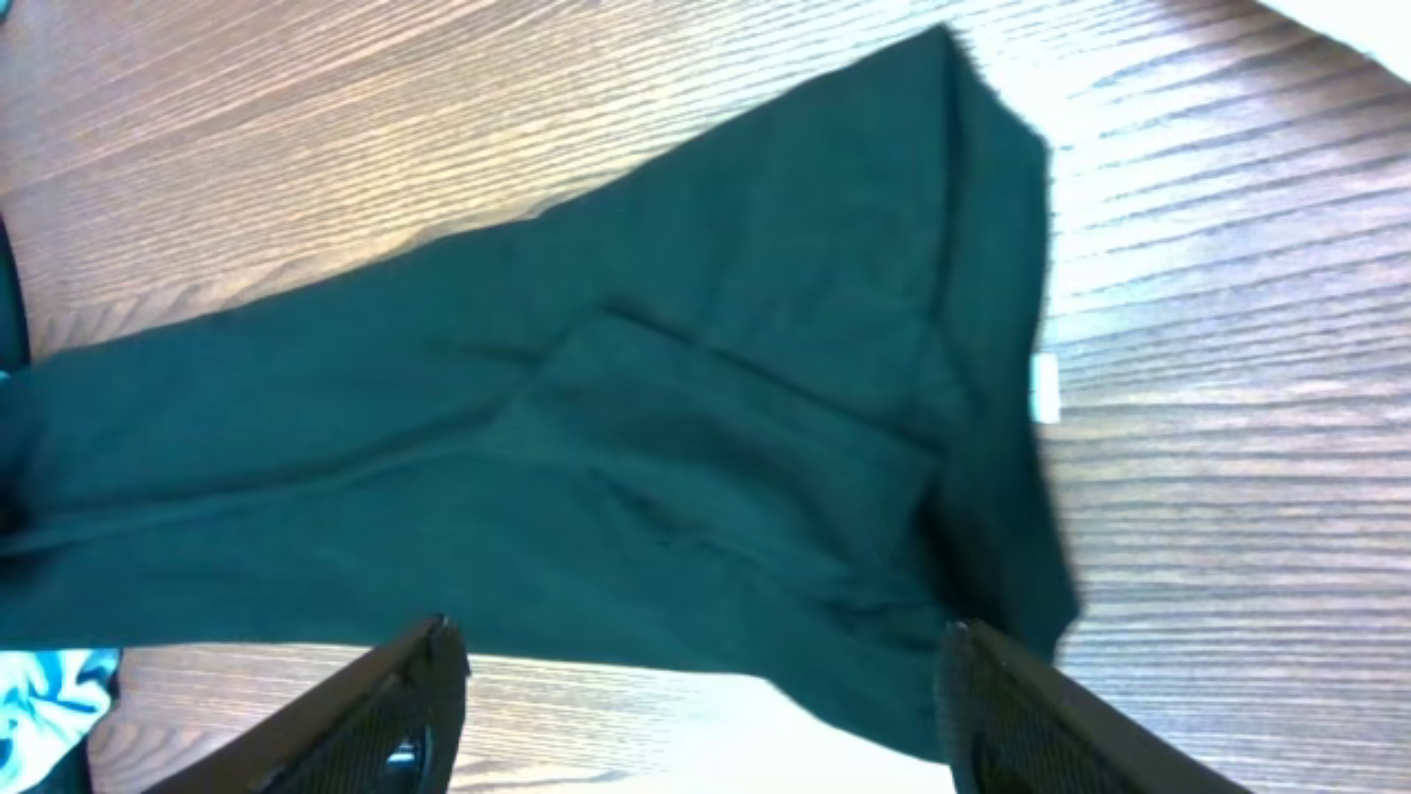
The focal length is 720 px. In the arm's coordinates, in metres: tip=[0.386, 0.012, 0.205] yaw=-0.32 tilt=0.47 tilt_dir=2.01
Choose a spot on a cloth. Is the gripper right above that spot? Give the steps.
Cloth: pixel (629, 431)
Going straight down, the gripper lands at: (869, 439)
Error right in the picture ≈ -0.102 m
Error up in the picture ≈ -0.001 m
Picture right, in the arm's axes = (cos(yaw), sin(yaw)) = (cos(-0.32), sin(-0.32)) = (0.949, -0.315)
Picture up, in the arm's axes = (-sin(yaw), cos(yaw)) = (0.315, 0.949)
Move = error right × picture right + error up × picture up = -0.102 × (0.949, -0.315) + (-0.001) × (0.315, 0.949) = (-0.097, 0.031) m
Goal = tip + move = (0.386, 0.012) + (-0.097, 0.031) = (0.289, 0.043) m
Length of the move = √((-0.097)² + 0.031²) = 0.102 m
Lined up (within 0.02 m)? 0.102 ≥ 0.02, so no
